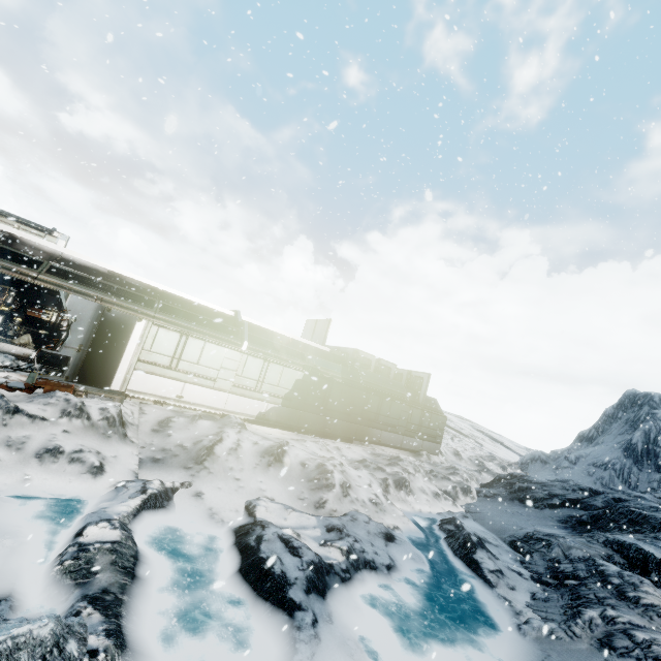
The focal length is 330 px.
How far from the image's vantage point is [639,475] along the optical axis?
79.7 feet

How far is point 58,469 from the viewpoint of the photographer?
269 inches

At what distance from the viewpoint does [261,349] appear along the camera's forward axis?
1511 centimetres

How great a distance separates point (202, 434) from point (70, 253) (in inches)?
375

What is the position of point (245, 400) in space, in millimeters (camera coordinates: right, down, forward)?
(-3648, 2984, 14148)

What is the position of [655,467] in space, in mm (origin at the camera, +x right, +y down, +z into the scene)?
(23695, 9983, 24109)

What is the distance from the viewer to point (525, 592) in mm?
8062

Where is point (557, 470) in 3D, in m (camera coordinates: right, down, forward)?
(19.09, 11.78, 27.83)

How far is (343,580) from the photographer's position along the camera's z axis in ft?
20.2

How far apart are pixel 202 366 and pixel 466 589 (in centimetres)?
1095

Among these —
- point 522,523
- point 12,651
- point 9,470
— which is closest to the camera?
point 12,651

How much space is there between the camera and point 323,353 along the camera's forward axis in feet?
63.3

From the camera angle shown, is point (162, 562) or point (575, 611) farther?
point (575, 611)

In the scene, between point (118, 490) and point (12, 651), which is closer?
point (12, 651)

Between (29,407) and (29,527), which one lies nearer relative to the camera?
(29,527)

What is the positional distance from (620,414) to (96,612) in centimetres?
3990

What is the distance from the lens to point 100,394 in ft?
35.4

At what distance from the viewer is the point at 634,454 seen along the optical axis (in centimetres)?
2520

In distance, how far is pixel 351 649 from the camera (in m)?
4.68

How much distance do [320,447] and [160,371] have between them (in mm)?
6975

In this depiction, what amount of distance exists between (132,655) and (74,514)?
3608 millimetres

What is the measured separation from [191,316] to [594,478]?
104 ft

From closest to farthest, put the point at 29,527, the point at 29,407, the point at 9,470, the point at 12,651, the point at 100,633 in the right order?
the point at 12,651 < the point at 100,633 < the point at 29,527 < the point at 9,470 < the point at 29,407
